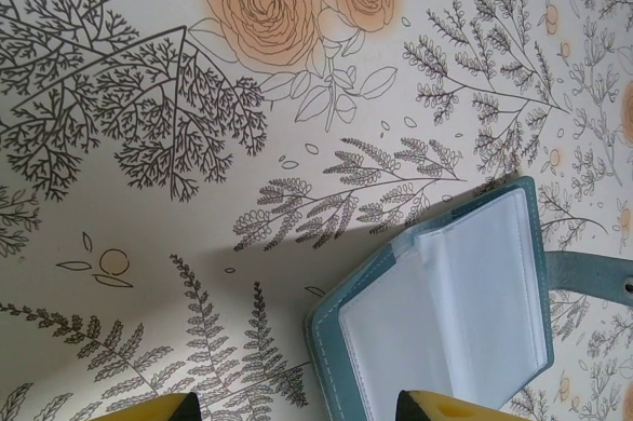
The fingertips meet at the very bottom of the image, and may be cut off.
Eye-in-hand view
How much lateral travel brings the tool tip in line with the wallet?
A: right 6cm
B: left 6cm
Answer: A
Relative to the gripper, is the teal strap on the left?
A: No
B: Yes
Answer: A
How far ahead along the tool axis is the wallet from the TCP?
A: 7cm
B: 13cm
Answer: A
